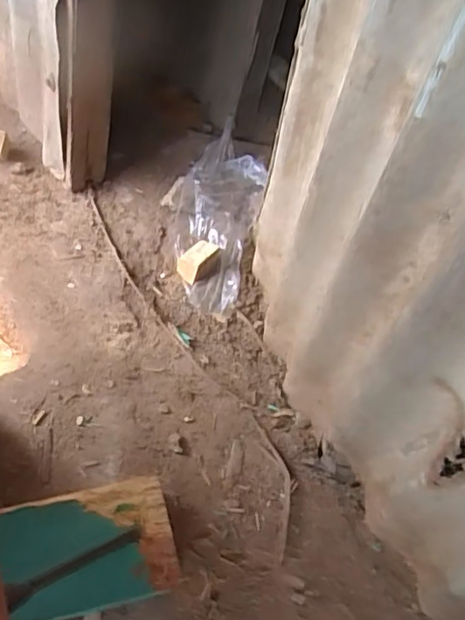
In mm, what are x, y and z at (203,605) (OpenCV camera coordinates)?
(-28, 257, 500)

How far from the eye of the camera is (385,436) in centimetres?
50.6

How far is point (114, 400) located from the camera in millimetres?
582

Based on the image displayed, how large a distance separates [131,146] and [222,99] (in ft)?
0.462

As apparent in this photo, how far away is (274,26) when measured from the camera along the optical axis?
2.669 ft

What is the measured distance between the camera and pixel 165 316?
659 mm

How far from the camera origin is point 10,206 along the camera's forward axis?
2.263 feet

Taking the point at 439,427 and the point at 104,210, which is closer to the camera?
the point at 439,427

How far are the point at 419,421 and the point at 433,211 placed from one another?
166mm

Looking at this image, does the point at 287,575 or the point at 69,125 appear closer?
the point at 287,575

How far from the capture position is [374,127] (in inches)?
16.20

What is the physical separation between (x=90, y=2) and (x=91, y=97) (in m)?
0.118

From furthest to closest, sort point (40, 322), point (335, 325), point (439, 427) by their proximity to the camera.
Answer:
point (40, 322) > point (335, 325) > point (439, 427)

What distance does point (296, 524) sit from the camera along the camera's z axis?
0.558 metres

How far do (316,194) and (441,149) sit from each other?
15.3 centimetres

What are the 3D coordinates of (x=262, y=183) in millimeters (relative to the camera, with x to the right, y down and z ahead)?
(33, -157, 743)

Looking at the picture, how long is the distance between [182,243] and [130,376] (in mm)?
196

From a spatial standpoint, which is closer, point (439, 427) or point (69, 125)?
point (439, 427)

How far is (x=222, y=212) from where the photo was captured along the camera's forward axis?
727mm

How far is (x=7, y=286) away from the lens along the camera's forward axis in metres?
0.625

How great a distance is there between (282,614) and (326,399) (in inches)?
7.86

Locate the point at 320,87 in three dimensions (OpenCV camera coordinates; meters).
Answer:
(0.065, -0.175, 0.476)

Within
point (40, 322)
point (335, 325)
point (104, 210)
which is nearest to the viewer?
point (335, 325)
